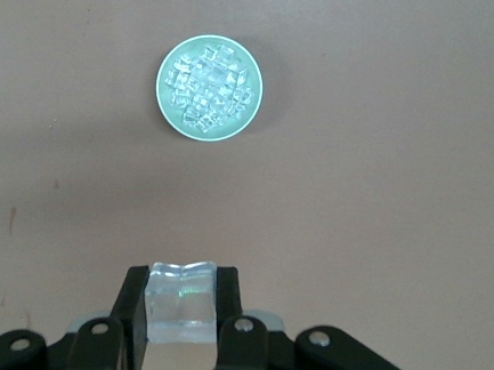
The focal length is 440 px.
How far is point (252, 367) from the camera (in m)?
0.096
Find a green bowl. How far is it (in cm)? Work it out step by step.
Location: (192, 47)
Edges: (209, 34), (209, 141)
Size in pixels = 141 - 34 = 107 px
Actual size ≈ 13.7 cm
Distance = focal length * actual size / size in pixels = 440 * 13.7 / 107 = 56.3 cm
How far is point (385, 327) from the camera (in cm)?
68.0
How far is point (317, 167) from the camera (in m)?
0.630
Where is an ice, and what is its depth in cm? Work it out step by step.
Location: (179, 290)
Edges: (180, 265), (180, 342)
Size in pixels = 342 - 265 = 77 px
Actual size ≈ 2.8 cm
Distance = focal length * actual size / size in pixels = 440 * 2.8 / 77 = 16.0 cm
